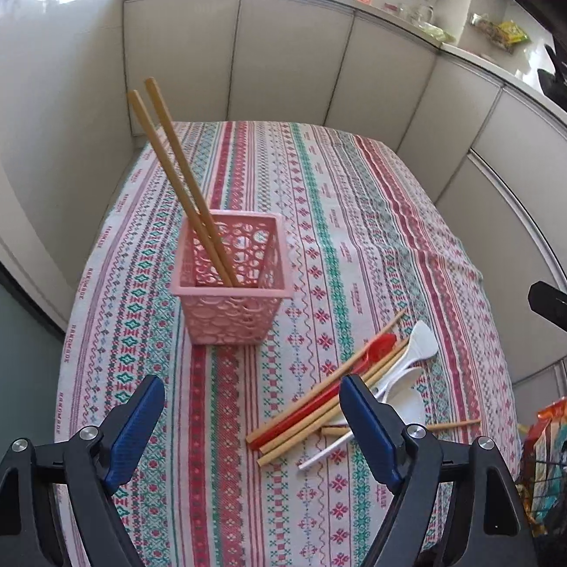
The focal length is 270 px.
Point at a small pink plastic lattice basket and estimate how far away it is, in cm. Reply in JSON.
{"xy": [220, 315], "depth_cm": 19.7}
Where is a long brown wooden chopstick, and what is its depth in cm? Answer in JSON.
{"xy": [143, 116], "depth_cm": 14.3}
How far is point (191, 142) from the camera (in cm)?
43.6
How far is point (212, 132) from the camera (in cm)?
46.9
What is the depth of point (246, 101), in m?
0.826
